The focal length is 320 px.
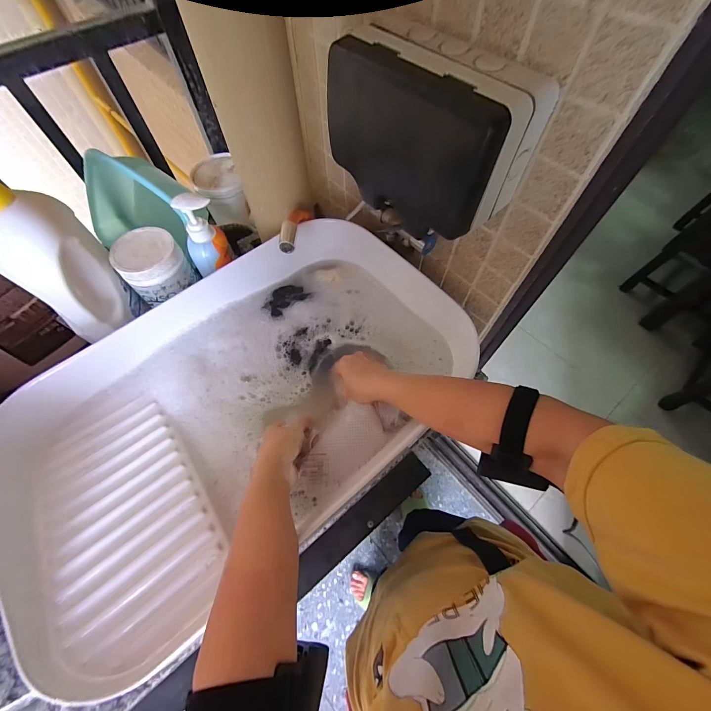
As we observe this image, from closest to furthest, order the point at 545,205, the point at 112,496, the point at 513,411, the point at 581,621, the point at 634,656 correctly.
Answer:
1. the point at 634,656
2. the point at 581,621
3. the point at 513,411
4. the point at 545,205
5. the point at 112,496

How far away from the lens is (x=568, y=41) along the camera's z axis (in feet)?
0.817

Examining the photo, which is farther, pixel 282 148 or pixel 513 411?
pixel 282 148

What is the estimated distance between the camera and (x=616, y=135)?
0.272 metres

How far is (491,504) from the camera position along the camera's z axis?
126.1 cm

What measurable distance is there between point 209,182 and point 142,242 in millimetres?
237

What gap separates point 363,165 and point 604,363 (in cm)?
172.9

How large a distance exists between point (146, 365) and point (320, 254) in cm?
33.2

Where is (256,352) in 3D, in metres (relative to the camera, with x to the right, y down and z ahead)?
(-0.156, -0.005, 0.507)

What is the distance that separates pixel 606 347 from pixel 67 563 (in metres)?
2.009

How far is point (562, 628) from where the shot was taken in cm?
23.6

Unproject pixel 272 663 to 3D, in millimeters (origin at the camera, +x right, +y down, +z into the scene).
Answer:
(-62, 232, 243)

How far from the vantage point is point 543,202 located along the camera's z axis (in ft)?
1.113

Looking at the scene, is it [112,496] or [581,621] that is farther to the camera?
[112,496]

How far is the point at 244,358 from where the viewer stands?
1.644ft

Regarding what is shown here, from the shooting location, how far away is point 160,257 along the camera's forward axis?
491mm

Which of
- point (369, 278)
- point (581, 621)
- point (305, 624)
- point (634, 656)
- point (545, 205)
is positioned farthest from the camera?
point (305, 624)

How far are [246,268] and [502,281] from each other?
39.8 cm

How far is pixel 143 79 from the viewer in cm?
110.1

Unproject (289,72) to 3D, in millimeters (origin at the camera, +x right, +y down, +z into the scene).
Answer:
(-82, -356, 406)

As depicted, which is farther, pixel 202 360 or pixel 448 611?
pixel 202 360

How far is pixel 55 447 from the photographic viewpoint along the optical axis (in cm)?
43.9

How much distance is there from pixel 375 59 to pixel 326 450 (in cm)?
41.5
